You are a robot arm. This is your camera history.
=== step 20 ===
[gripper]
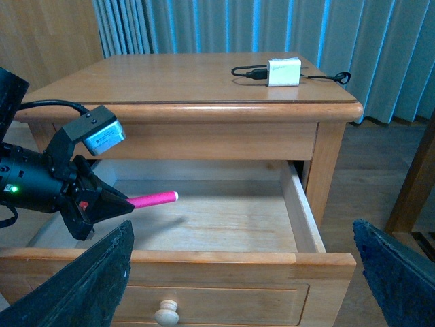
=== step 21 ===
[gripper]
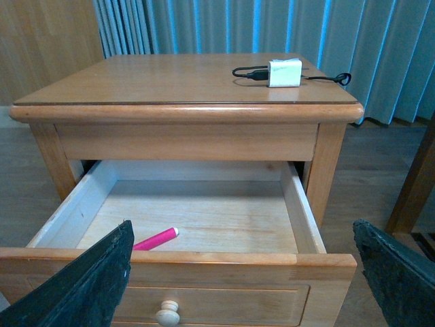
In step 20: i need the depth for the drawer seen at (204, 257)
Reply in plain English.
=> The estimated depth of the drawer seen at (204, 257) from the camera is 256 mm.
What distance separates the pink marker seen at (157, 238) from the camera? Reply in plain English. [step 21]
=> By my estimate, the pink marker seen at (157, 238) is 406 mm from the camera.
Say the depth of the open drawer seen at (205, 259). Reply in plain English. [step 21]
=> The open drawer seen at (205, 259) sits 256 mm from the camera.
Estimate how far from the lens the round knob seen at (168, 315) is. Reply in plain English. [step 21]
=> Looking through the camera, the round knob seen at (168, 315) is about 275 mm away.
